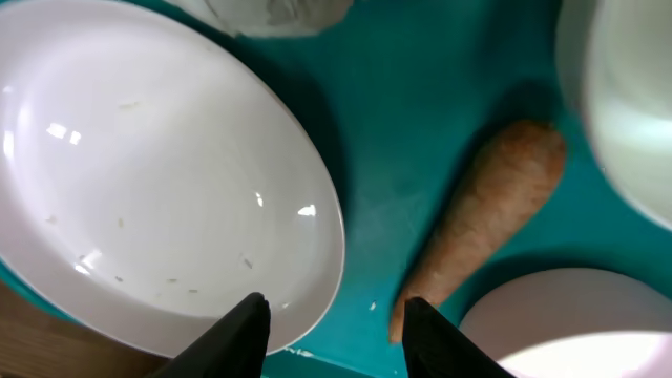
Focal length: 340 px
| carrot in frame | 1. |
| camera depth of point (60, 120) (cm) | 15 |
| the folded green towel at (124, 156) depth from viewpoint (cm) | Not visible. |
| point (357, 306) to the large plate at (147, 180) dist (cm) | 13 |
